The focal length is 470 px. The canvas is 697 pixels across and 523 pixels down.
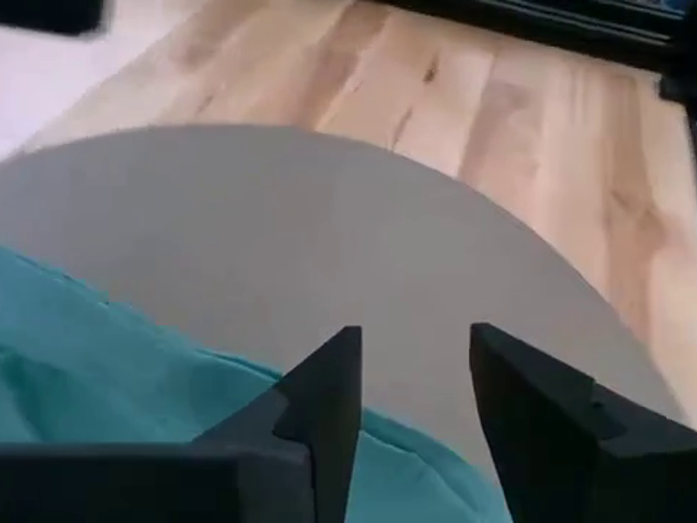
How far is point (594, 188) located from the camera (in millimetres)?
272

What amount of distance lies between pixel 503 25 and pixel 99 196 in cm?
33.1

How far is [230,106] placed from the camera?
0.950 ft

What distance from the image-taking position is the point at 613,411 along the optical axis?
6.3cm

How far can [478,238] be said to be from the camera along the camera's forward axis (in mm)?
239

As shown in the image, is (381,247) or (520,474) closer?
(520,474)

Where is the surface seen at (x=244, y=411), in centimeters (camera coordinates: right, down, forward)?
(-1.4, 2.1, 6.6)

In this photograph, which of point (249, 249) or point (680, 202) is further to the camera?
point (680, 202)

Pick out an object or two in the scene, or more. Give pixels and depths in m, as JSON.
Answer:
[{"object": "placemat", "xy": [334, 231], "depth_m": 0.233}]

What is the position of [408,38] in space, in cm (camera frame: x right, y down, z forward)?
(4.7, -17.3, 36.4)

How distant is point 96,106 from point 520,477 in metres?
0.30

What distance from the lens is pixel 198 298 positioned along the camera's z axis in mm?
203

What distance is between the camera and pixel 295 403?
0.221 ft

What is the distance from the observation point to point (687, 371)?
0.652ft

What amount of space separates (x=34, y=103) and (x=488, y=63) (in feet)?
0.99

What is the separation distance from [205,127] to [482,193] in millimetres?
163

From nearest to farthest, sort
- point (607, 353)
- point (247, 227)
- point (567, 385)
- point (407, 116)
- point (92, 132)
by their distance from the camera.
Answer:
point (567, 385)
point (607, 353)
point (247, 227)
point (92, 132)
point (407, 116)

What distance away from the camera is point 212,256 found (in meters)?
0.22
